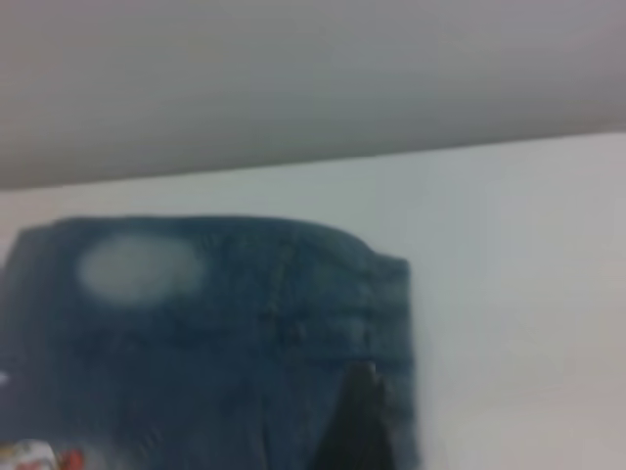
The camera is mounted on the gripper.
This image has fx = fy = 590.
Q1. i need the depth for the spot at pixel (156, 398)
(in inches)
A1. 22.4

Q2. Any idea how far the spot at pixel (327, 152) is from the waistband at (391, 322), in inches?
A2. 13.4

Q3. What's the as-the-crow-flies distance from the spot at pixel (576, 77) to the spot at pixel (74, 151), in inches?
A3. 27.4

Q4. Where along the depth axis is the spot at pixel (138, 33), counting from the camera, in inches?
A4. 28.8

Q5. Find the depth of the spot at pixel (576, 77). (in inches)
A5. 28.7

